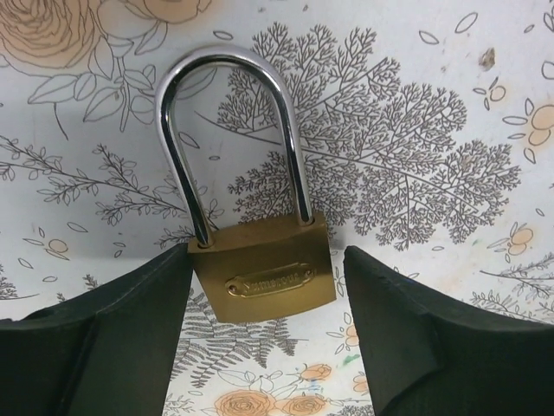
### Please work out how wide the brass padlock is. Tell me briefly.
The brass padlock measures 5 cm across.

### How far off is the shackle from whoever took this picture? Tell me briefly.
The shackle appears at a camera distance of 11 cm.

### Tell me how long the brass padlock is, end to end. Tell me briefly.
Judging from the image, the brass padlock is about 11 cm long.

